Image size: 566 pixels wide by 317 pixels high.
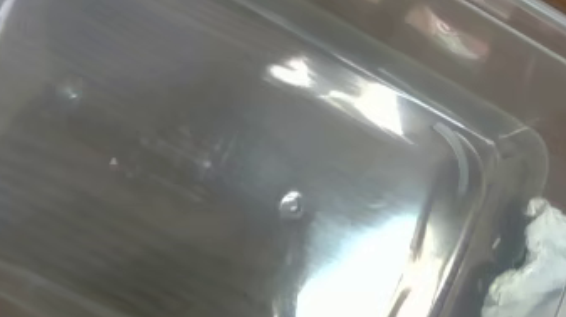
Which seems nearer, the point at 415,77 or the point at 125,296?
the point at 125,296

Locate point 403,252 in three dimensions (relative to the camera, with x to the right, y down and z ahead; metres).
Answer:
(0.061, 0.047, 0.273)

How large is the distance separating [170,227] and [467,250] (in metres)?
0.15

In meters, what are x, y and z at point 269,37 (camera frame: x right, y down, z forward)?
(-0.007, -0.062, 0.283)

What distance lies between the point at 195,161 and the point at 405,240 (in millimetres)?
112

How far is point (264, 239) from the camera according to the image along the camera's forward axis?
266mm

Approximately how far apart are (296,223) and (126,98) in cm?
10.3

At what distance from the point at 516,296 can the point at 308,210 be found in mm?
107

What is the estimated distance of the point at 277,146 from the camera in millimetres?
274

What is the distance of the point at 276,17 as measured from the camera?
11.19 inches

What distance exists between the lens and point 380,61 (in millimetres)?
284

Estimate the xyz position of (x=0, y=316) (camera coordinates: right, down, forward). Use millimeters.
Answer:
(-127, 71, 248)

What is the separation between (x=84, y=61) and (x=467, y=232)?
21.0 centimetres

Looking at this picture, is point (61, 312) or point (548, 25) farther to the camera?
point (61, 312)

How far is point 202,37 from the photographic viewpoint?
0.28 m

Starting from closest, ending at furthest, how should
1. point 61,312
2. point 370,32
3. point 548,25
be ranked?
point 548,25 < point 61,312 < point 370,32

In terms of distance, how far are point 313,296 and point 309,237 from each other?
2.8cm

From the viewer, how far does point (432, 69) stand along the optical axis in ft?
0.91

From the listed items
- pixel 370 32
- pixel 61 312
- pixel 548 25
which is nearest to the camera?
pixel 548 25

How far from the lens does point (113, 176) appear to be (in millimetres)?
263

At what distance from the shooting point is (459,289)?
27.1cm

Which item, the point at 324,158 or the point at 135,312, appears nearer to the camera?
the point at 135,312

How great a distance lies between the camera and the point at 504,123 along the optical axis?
0.937 ft
